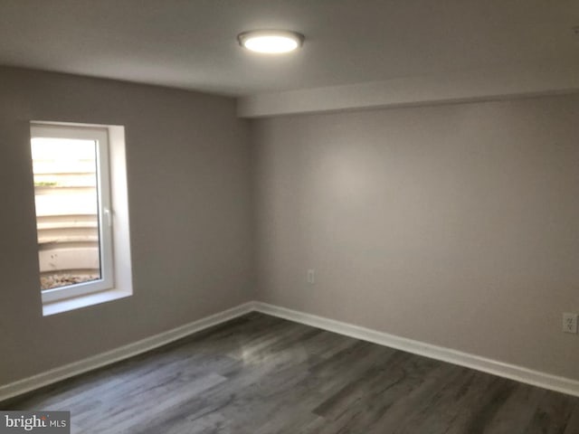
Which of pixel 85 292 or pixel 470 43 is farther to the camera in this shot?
pixel 85 292

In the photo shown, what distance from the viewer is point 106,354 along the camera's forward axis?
358cm

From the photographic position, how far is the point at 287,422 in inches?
109

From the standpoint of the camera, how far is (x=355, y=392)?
311 cm

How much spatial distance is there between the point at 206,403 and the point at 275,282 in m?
1.77

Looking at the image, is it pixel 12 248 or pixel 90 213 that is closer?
pixel 12 248

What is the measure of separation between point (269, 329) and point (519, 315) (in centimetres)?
202

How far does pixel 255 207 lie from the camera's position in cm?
471

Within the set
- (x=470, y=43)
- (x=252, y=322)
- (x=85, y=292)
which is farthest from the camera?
(x=252, y=322)

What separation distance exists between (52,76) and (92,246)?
1.30 m

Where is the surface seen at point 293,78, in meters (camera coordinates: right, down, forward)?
(0.03, -0.97, 3.39)

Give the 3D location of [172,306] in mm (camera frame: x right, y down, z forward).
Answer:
(-973, 740, 4043)

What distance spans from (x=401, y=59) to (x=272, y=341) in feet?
7.90

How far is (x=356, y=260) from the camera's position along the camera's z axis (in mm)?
4047

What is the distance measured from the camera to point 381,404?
2.97 metres

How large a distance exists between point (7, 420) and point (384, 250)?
2755 mm

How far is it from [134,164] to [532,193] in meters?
2.81

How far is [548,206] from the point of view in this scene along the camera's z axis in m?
3.09

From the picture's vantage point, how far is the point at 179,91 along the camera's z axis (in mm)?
3932

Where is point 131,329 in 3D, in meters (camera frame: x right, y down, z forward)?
(-1.22, 0.87, 3.76)

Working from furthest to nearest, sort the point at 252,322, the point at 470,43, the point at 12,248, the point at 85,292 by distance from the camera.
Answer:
the point at 252,322 → the point at 85,292 → the point at 12,248 → the point at 470,43

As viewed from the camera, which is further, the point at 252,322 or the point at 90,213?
the point at 252,322

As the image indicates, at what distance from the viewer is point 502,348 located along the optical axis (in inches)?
132
